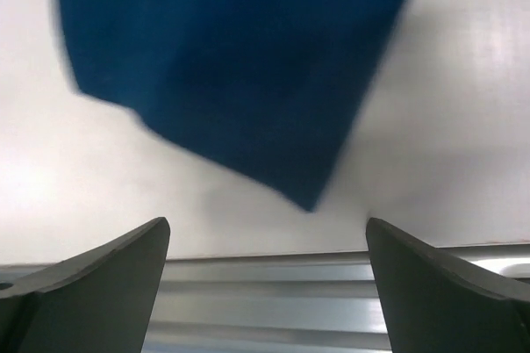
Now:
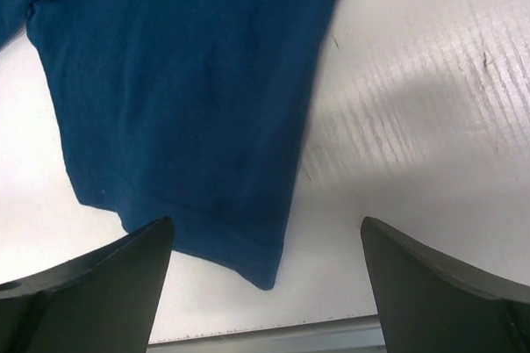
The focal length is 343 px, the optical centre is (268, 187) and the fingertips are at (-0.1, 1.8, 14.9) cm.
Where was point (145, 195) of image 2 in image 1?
[173, 86]
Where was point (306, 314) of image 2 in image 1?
[345, 243]
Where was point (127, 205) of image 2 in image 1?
[145, 100]
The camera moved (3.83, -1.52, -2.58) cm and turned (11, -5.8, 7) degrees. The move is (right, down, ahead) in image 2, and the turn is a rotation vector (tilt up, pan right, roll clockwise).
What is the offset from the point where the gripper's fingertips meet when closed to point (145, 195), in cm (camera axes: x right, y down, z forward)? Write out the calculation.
Match in image 1: (173, 86)
Lens distortion: small
Without the rotation = (173, 86) rotated by (-11, 5.8, -7) degrees = (205, 165)
Shift in x = 205 − 145 = 60 px
Pixels from centre = 205 − 268 = -63 px
Depth = (focal length × move right − pixels from centre × move ahead) / shift = (343 × 3.83 − (-63) × (-2.58)) / 60 = (1313.69 − 162.54) / 60 = 1151.15 / 60 = 19.2 cm
Right of the camera = (x − centre x) × depth / focal length = (145 − 268) × 19.2 / 343 = -6.9 cm
Down from the camera = (y − centre y) × depth / focal length = (195 − 187) × 19.2 / 343 = 0.4 cm
From the fingertips = (right, down, depth) − fingertips = (-6.9, 0.4, 19.2) − (-0.1, 1.8, 14.9) = (-6.8, -1.4, 4.3) cm
Between the fingers? no
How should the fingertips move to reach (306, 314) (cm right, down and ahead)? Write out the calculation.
Match in image 1: (345, 243)
Lens distortion: small
Without the rotation = (345, 243) rotated by (-11, 5.8, -7) degrees = (398, 303)
Shift in x = 398 − 306 = 92 px
Pixels from centre = 398 − 268 = 130 px
Depth = (focal length × move right − pixels from centre × move ahead) / shift = (343 × 3.83 − 130 × (-2.58)) / 92 = (1313.69 − (-335.4)) / 92 = 1649.09 / 92 = 17.9 cm
Right of the camera = (x − centre x) × depth / focal length = (306 − 268) × 17.9 / 343 = 2.0 cm
Down from the camera = (y − centre y) × depth / focal length = (314 − 187) × 17.9 / 343 = 6.6 cm
From the fingertips = (right, down, depth) − fingertips = (2.0, 6.6, 17.9) − (-0.1, 1.8, 14.9) = (2.1, 4.8, 3.0) cm
Between the fingers? no
